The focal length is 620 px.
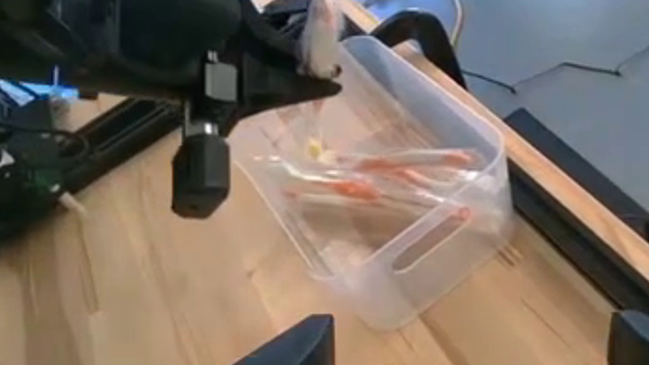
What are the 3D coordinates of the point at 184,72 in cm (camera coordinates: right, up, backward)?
(-7.1, 5.7, -34.1)

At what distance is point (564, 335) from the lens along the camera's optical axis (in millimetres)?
335

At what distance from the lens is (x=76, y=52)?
0.321 metres

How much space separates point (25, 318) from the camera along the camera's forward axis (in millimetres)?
564

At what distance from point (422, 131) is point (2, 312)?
0.405 meters

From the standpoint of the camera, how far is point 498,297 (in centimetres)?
37.2

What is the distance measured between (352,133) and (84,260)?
0.270 metres

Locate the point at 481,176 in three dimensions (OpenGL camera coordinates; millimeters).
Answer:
(91, 3, -346)

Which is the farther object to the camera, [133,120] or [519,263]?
[133,120]

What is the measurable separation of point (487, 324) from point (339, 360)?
9.9 cm

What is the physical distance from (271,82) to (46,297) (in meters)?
0.330

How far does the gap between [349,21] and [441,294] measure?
0.342 m

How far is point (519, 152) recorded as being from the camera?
429 mm

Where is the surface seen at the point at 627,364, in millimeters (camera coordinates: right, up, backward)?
(48, -29, -89)

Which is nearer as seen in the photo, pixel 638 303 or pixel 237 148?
pixel 638 303

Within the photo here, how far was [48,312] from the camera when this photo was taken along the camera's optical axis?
0.555 meters

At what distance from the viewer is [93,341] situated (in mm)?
507

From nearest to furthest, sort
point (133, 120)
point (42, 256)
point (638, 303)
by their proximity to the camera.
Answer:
point (638, 303), point (42, 256), point (133, 120)

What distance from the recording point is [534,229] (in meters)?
0.391

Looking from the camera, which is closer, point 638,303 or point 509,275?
point 638,303

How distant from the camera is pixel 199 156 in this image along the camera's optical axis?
329 mm

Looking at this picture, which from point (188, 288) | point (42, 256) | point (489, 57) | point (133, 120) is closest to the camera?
point (188, 288)

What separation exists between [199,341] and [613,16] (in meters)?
1.765
